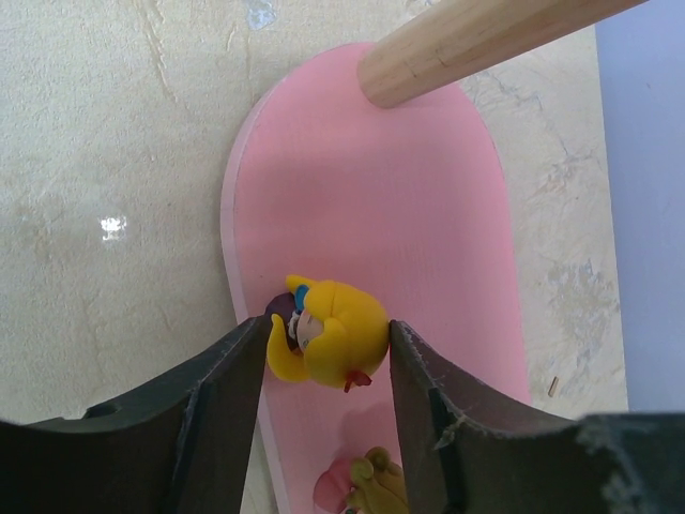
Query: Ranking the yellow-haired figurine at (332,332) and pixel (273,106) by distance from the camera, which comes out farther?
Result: pixel (273,106)
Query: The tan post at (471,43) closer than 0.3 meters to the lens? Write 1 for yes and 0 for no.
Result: 1
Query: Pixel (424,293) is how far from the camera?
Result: 0.223 meters
